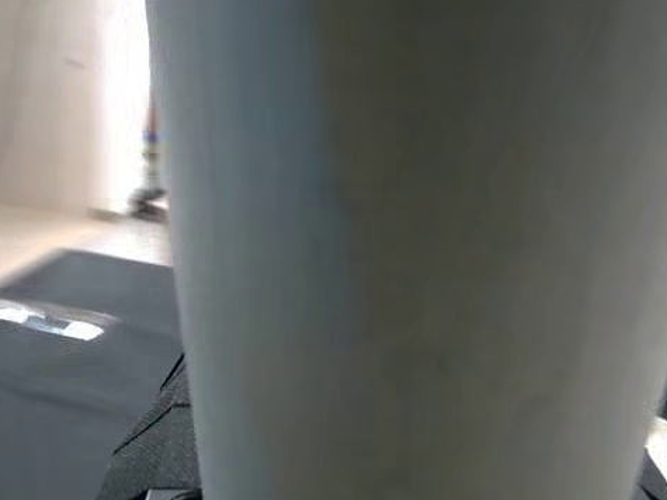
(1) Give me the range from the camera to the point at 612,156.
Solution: 1.7 inches
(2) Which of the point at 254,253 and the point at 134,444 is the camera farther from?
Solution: the point at 134,444
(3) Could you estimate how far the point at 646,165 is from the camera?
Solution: 1.8 inches
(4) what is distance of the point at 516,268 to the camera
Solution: 1.8 inches
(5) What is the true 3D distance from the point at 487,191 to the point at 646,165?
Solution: 0.5 inches
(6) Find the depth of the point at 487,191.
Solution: 1.7 inches
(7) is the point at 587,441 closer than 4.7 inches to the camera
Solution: yes
